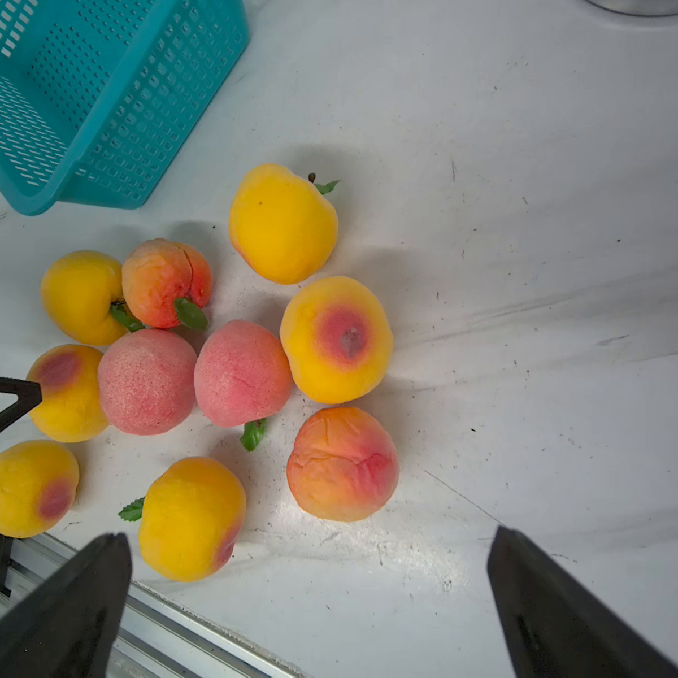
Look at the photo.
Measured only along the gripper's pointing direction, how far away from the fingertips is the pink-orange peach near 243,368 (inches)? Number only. 6.1
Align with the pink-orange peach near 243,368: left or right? left
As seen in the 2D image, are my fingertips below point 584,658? no
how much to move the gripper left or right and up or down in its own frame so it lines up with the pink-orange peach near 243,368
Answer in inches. left: 1.7; down: 1.6
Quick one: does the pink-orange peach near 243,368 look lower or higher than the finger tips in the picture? higher
